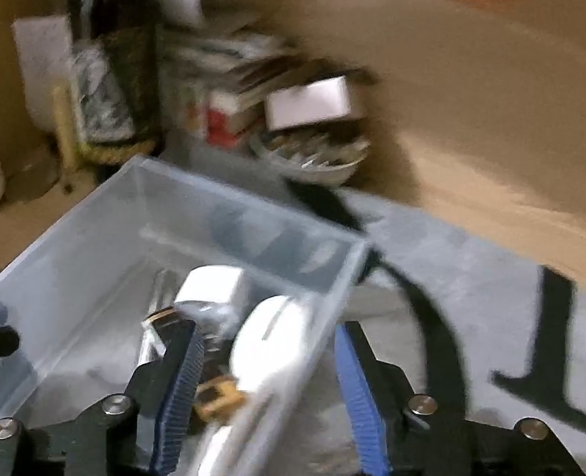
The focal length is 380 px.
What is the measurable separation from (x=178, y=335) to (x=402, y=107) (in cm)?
32.7

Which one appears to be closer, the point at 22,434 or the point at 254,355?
the point at 22,434

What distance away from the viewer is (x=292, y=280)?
9.84 inches

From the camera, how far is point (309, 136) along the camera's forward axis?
1.119 feet

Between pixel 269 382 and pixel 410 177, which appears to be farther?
pixel 410 177

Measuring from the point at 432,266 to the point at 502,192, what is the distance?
0.13 metres

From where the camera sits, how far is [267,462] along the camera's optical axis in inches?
7.18

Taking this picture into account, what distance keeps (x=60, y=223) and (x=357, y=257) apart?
0.17 metres

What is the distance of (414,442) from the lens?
0.07m

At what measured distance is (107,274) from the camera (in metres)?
0.25

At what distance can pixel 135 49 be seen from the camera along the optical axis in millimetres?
249

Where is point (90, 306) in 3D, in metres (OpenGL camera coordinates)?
(-0.139, -0.048, -0.237)

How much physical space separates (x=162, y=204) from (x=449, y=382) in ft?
0.75

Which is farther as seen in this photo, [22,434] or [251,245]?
[251,245]

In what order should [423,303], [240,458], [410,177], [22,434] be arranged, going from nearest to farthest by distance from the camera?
[22,434] → [240,458] → [423,303] → [410,177]

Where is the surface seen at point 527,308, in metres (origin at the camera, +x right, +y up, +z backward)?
(0.198, -0.058, -0.276)

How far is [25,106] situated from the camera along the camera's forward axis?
360 millimetres

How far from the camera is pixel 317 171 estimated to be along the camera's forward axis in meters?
0.33

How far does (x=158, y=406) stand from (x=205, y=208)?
0.17 metres

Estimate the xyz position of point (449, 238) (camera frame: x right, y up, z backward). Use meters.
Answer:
(0.143, 0.000, -0.330)

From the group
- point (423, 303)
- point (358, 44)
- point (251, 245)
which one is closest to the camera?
point (251, 245)

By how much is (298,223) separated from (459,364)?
0.15m

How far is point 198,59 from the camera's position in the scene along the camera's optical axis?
290mm
